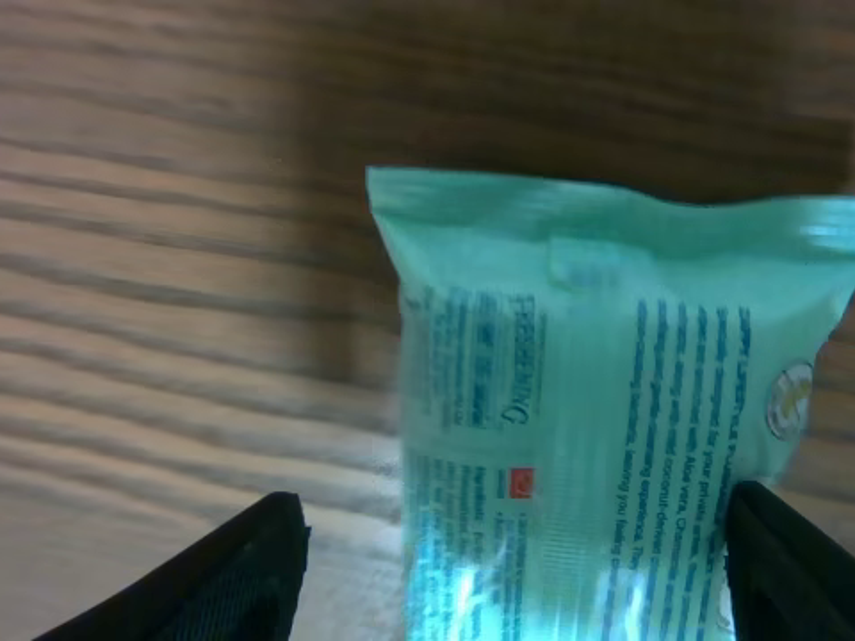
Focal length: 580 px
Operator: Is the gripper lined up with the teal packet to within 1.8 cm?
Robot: nope
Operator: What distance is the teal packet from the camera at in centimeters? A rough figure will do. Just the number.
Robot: 9
